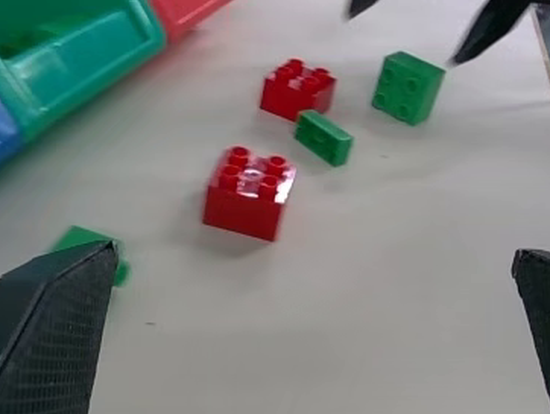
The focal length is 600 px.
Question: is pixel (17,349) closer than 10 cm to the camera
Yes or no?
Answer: Yes.

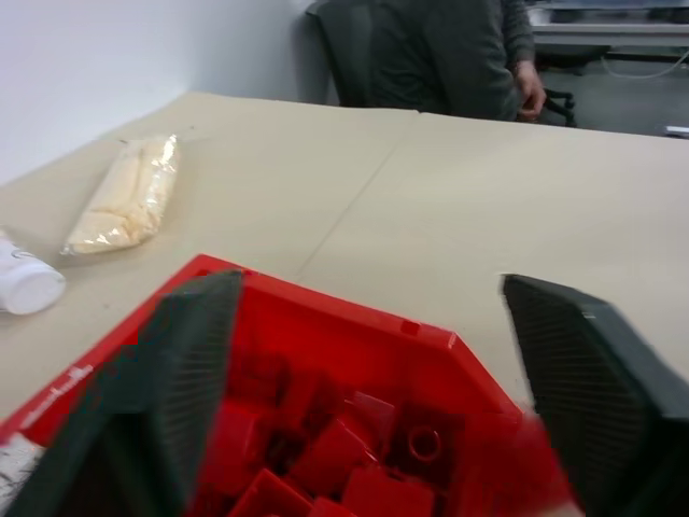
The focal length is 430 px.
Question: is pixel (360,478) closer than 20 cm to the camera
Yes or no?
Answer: Yes.

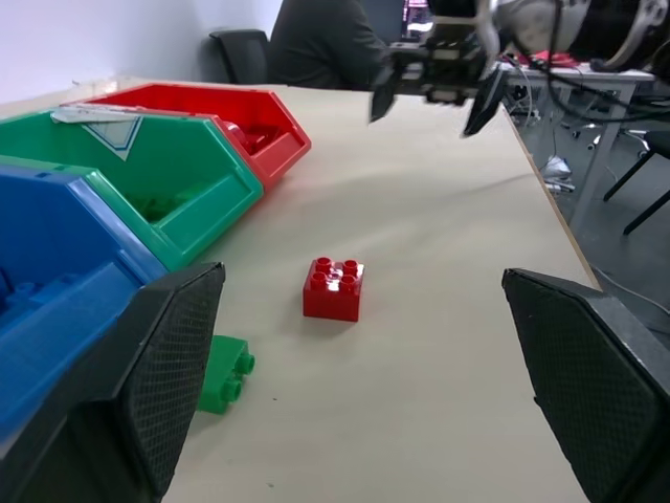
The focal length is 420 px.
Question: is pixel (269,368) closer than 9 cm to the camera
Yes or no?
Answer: No.

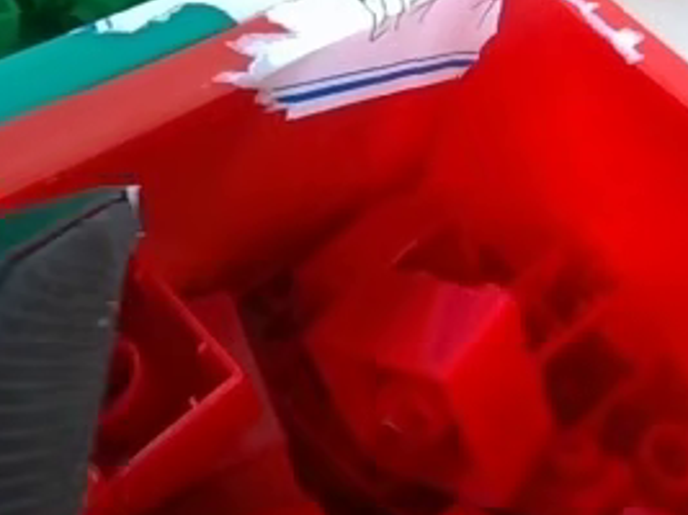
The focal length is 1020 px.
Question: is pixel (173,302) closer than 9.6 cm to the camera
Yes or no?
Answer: No.

